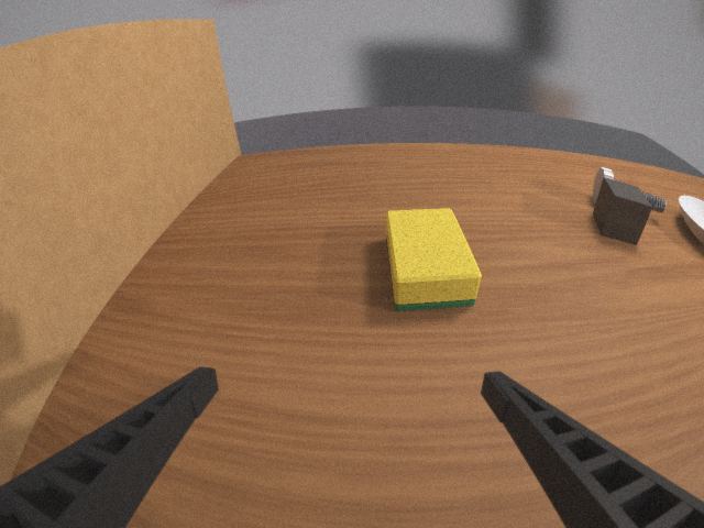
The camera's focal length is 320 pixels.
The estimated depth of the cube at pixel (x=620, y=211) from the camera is 23.6 cm.
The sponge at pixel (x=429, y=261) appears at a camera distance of 20.9 cm.
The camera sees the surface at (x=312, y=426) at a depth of 15.6 cm.
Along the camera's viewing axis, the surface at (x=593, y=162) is 42.4 cm out.
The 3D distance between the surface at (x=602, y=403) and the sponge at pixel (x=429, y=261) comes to 15.0 cm.
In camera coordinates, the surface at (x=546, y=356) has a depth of 17.1 cm.
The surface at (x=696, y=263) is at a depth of 20.8 cm.
